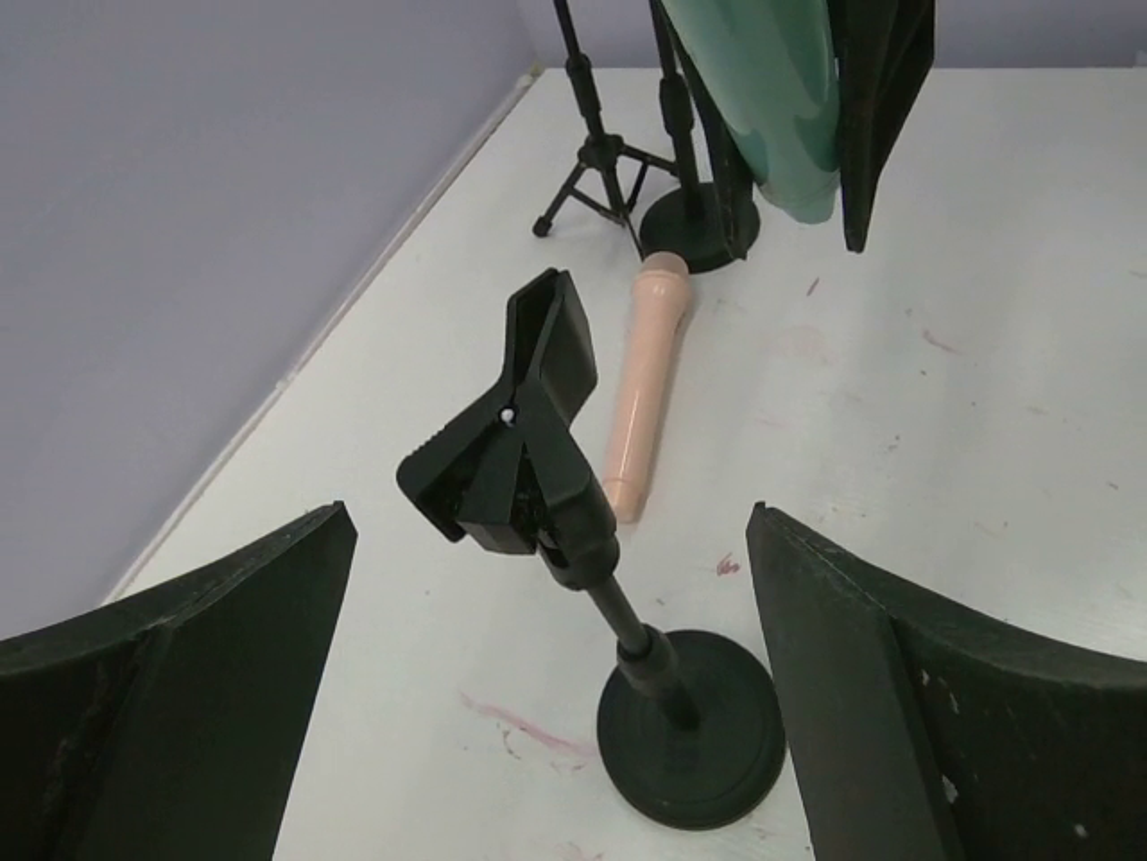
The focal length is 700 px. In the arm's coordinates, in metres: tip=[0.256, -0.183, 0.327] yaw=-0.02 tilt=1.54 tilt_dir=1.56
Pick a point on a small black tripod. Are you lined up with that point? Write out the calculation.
Small black tripod: pixel (690, 736)
Spot straight below the gripper: (735, 800)
Gap right in the image ≈ -0.020 m
Gap up in the image ≈ 0.033 m
Image right, in the arm's axes = (cos(yaw), sin(yaw)) = (cos(-0.02), sin(-0.02)) = (1.000, -0.020)
Image up, in the arm's axes = (-sin(yaw), cos(yaw)) = (0.020, 1.000)
Move = gap right × image right + gap up × image up = -0.020 × (1.000, -0.020) + 0.033 × (0.020, 1.000) = (-0.019, 0.033) m
New position = tip + move = (0.256, -0.183) + (-0.019, 0.033) = (0.237, -0.150) m
Length of the move = √((-0.019)² + 0.033²) = 0.038 m
Lined up (within 0.02 m)? 0.038 ≥ 0.02, so no
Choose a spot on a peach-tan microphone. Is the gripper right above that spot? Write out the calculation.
Peach-tan microphone: pixel (664, 295)
Spot straight below the gripper: (735, 800)
Gap right in the image ≈ -0.002 m
Gap up in the image ≈ 0.356 m
Image right, in the arm's axes = (cos(yaw), sin(yaw)) = (cos(-0.02), sin(-0.02)) = (1.000, -0.020)
Image up, in the arm's axes = (-sin(yaw), cos(yaw)) = (0.020, 1.000)
Move = gap right × image right + gap up × image up = -0.002 × (1.000, -0.020) + 0.356 × (0.020, 1.000) = (0.005, 0.356) m
New position = tip + move = (0.256, -0.183) + (0.005, 0.356) = (0.261, 0.173) m
Length of the move = √(0.005² + 0.356²) = 0.356 m
Lined up (within 0.02 m)? 0.356 ≥ 0.02, so no
